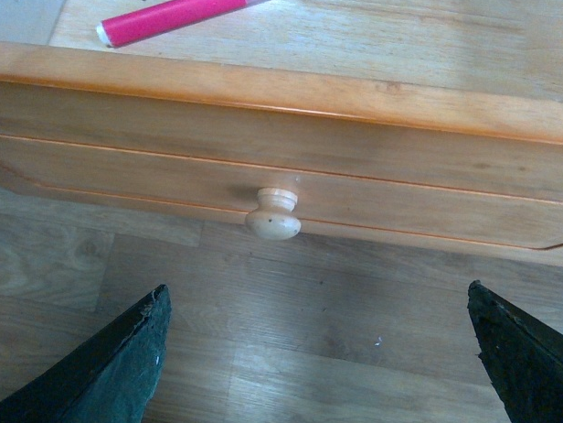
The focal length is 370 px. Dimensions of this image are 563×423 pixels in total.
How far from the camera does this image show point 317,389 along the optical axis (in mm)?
446

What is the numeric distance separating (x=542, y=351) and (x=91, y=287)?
536 mm

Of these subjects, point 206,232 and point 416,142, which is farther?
point 206,232

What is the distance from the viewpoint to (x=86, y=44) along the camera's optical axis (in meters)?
0.237

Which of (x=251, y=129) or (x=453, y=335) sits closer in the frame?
(x=251, y=129)

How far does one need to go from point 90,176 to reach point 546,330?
0.620ft

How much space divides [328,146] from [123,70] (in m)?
0.065

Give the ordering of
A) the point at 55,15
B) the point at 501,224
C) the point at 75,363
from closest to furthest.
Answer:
1. the point at 75,363
2. the point at 501,224
3. the point at 55,15

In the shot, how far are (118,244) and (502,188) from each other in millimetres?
499

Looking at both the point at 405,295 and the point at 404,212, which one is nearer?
the point at 404,212

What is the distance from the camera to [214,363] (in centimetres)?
46.0

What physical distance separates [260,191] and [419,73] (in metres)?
0.136

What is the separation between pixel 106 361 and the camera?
0.227 feet

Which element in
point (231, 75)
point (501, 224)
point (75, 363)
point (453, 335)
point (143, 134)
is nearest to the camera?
point (75, 363)

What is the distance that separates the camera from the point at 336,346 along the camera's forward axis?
1.503 ft

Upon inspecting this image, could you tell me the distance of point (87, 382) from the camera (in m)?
0.064

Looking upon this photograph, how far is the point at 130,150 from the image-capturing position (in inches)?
5.67

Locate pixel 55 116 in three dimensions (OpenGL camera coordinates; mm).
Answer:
(-78, 32, -124)

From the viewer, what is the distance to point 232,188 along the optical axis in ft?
0.551

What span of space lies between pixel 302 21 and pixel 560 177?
185mm

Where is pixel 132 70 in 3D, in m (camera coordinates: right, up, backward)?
(-0.043, 0.040, -0.105)

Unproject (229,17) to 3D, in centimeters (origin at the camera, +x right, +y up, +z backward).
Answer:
(-3.4, 12.9, -24.2)

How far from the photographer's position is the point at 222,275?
1.615 feet
